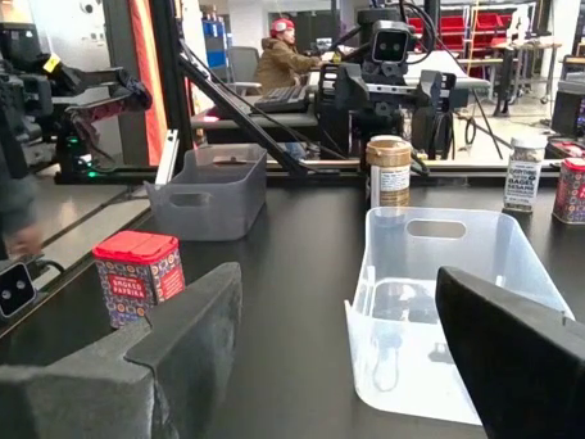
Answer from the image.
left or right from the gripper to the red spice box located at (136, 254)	left
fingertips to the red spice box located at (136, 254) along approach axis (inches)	8.4
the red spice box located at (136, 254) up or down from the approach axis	down
